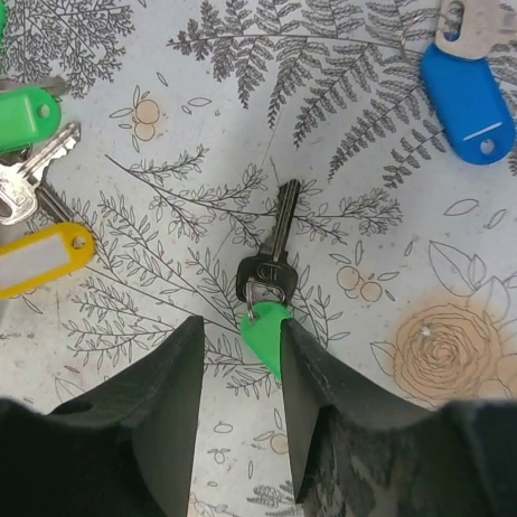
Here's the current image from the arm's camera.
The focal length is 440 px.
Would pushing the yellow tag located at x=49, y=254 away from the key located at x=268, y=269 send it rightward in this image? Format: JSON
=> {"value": "no"}
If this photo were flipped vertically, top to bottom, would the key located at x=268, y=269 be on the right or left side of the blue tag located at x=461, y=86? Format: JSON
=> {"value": "left"}
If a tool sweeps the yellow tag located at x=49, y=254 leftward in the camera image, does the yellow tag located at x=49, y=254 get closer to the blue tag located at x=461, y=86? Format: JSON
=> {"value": "no"}
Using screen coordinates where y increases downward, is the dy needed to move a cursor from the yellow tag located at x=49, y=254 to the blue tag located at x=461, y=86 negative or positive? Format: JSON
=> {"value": "negative"}
